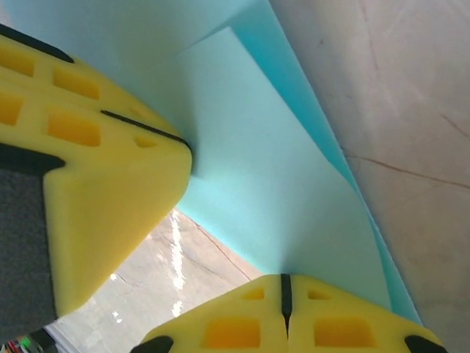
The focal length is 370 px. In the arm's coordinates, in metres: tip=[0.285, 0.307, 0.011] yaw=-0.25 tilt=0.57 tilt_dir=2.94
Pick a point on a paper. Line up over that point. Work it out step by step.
Paper: at (267, 175)
Where the gripper would land: (293, 290)
Offset right in the image ≈ -0.006 m
Offset up in the image ≈ 0.034 m
Image right, in the arm's axes = (cos(yaw), sin(yaw)) = (cos(-0.25), sin(-0.25)) = (0.969, -0.247)
Image up, in the arm's axes = (-sin(yaw), cos(yaw)) = (0.247, 0.969)
Move = offset right × image right + offset up × image up = -0.006 × (0.969, -0.247) + 0.034 × (0.247, 0.969) = (0.003, 0.034) m
Goal = tip + move = (0.285, 0.307) + (0.003, 0.034) = (0.288, 0.341) m
Length of the move = √(0.003² + 0.034²) = 0.034 m
Already lined up (within 0.02 m)? 0.034 ≥ 0.02, so no
